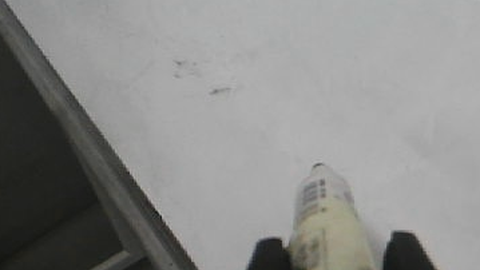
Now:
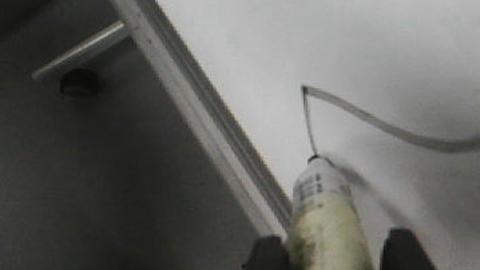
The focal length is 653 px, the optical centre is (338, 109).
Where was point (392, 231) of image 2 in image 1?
on the gripper
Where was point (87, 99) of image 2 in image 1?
out of view
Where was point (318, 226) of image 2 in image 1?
moved
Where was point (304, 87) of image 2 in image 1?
out of view
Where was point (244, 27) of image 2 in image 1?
hidden
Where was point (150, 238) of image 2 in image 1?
out of view
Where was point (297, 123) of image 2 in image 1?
out of view
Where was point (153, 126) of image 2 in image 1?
out of view
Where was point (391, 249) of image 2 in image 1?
on the gripper
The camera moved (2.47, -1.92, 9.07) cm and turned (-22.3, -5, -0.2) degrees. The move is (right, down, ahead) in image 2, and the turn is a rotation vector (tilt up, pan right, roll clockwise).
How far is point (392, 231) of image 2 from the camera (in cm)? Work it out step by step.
Same point in image 1: it moves with the camera, so can't triangulate
Estimated depth ≈ 11.6 cm
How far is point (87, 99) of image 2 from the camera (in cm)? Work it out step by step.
Same point in image 1: out of view, so can't triangulate
Estimated depth ≈ 126.8 cm
